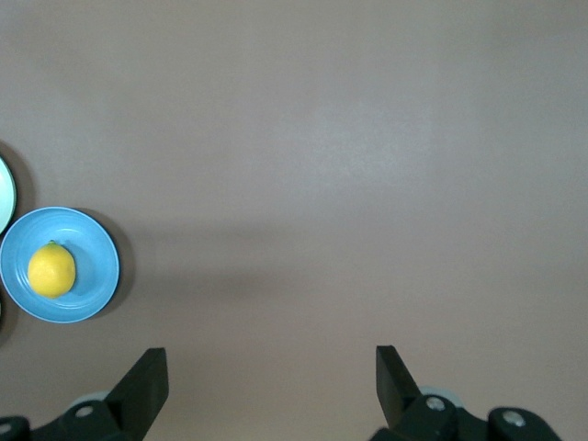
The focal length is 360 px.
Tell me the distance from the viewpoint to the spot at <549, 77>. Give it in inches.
22.9 in.

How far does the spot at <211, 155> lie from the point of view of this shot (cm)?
59.5 cm.

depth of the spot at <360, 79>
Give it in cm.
58.2 cm.

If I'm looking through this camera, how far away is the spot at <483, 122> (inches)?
23.2 in.

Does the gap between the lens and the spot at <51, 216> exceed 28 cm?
Yes.

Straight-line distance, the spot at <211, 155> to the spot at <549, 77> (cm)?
57.5 cm.

